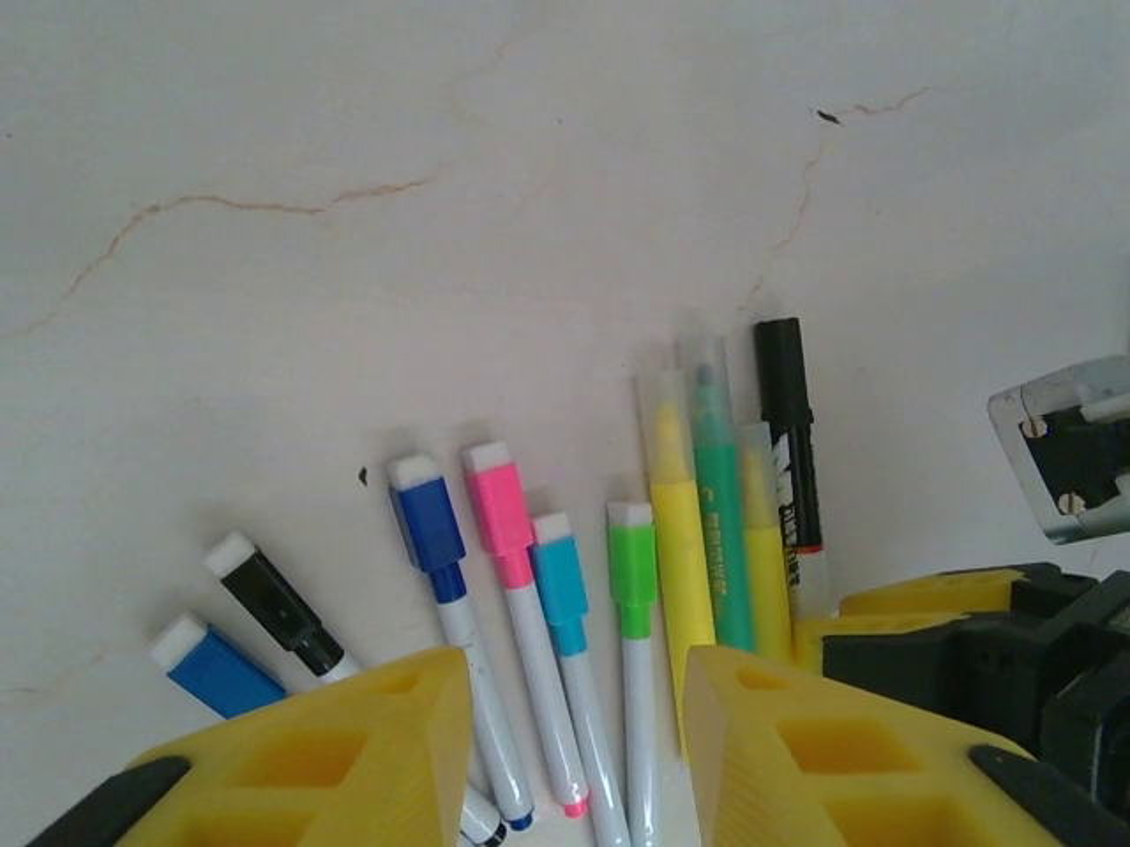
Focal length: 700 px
If the true camera distance of the white cap at (233, 551) were mistakenly recorded as the distance of the black cap at (779, 348), would the recorded value for the black cap at (779, 348) be too low or too high?
Too low
If the gripper always grabs whichever remaining object is closest to the camera, would it grab the white cap at (233, 551) earlier than the black cap at (779, 348)?
Yes
If a vertical crop line were drawn between the white cap at (233, 551) and the black cap at (779, 348), which side, left or right, should you keep to retain the black cap at (779, 348)?
Right
Pushed sideways the short way to the frame's border, which border does the black cap at (779, 348) hit, right or left?
Right
In a top-to-bottom list of what's in the photo, would the white cap at (233, 551) be placed ahead of the black cap at (779, 348)?
No
